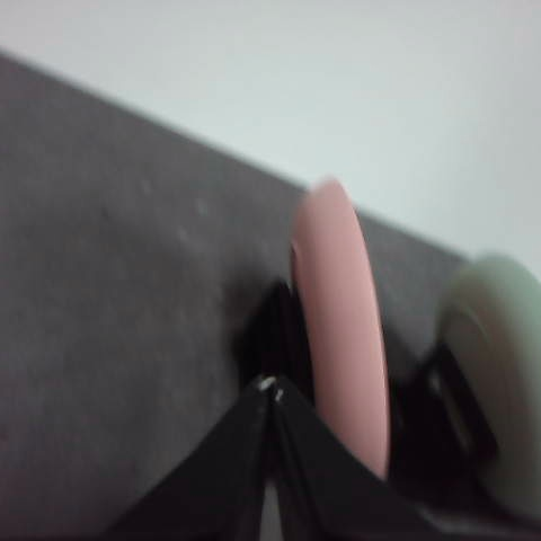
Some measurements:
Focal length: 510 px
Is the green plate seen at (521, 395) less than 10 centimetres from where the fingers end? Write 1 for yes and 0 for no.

0

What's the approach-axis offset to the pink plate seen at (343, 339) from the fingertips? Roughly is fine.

About 0.12 metres.

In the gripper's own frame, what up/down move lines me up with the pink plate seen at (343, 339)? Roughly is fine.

0.05 metres down.

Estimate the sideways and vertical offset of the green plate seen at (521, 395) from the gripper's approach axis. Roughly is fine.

0.15 metres to the right / 0.11 metres down.

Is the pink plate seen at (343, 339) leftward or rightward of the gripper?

Right.

